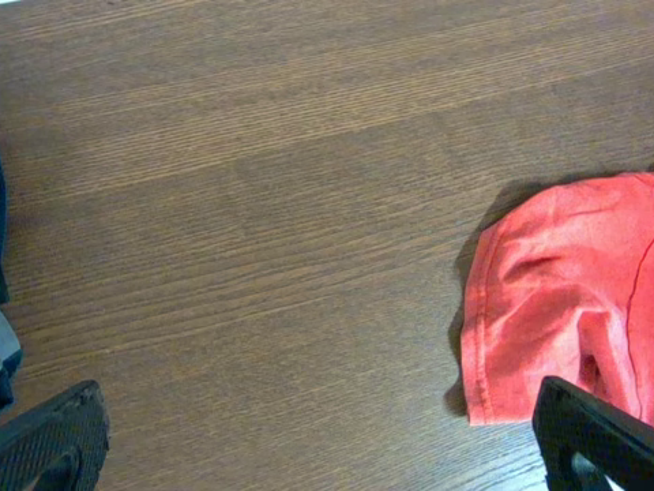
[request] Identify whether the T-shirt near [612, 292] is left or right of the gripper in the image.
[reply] Right, I think.
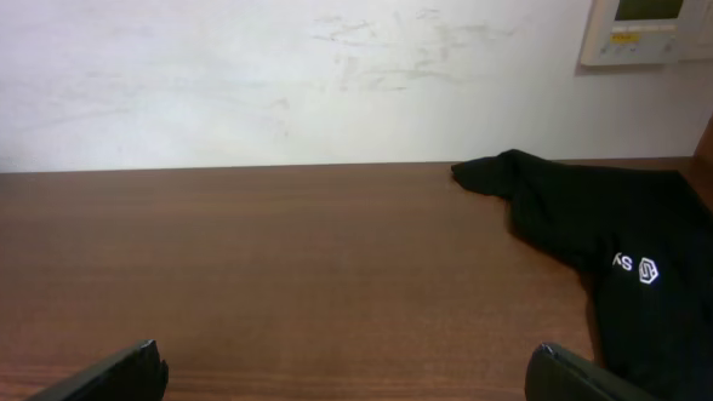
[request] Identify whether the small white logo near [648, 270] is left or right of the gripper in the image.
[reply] Right, I think.
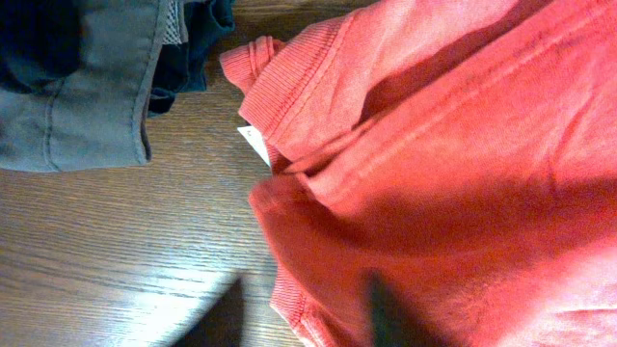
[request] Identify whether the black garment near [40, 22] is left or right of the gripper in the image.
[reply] Left, I think.
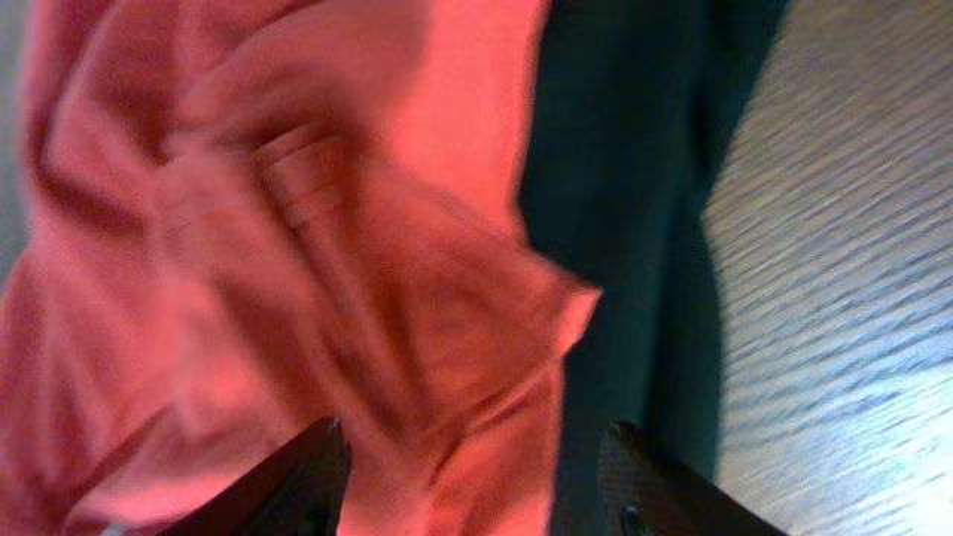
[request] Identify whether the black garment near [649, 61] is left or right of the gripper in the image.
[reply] Right, I think.
